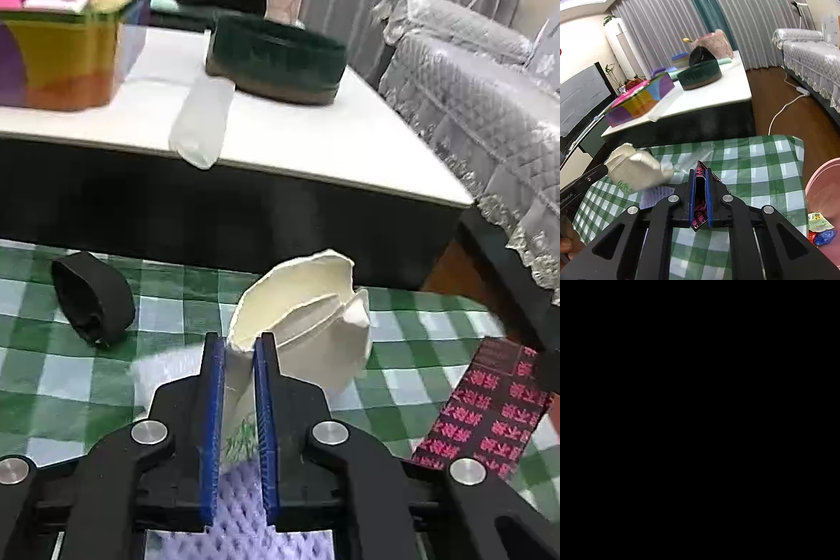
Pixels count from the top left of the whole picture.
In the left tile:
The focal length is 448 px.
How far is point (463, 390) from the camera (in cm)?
20.4
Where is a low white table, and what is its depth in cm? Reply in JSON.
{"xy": [315, 154], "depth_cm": 33.2}
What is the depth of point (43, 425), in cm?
21.8
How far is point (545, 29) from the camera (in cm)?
149.7
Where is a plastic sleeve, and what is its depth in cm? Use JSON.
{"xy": [202, 117], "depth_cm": 32.0}
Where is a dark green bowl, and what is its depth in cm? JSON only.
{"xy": [276, 60], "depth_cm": 39.3}
